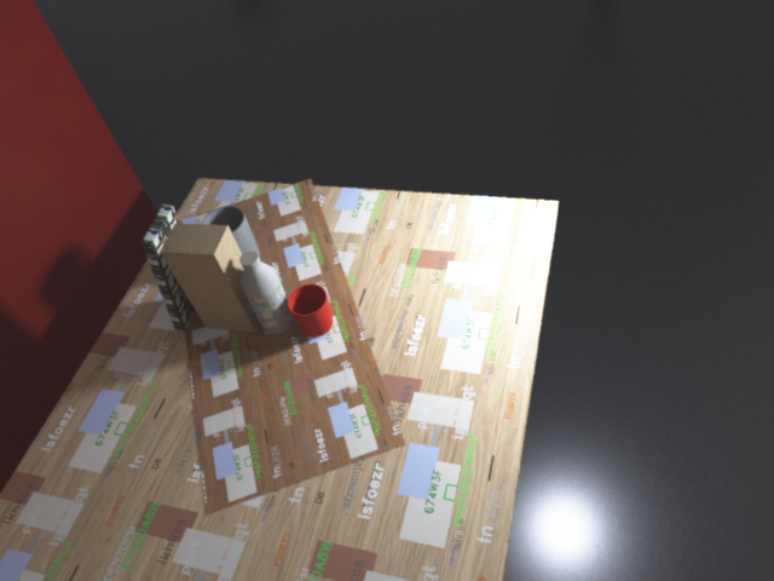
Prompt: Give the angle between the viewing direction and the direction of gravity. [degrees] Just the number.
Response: 40

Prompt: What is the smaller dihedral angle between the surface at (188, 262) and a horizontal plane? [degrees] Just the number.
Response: 90

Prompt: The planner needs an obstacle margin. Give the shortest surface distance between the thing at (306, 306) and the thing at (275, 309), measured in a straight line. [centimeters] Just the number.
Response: 1.1

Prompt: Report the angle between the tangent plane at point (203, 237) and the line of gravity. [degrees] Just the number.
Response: 90

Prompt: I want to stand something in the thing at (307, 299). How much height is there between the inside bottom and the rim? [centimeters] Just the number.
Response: 6.7

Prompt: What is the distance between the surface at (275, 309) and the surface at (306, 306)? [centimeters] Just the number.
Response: 6.7

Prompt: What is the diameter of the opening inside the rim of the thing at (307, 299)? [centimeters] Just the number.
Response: 6.4

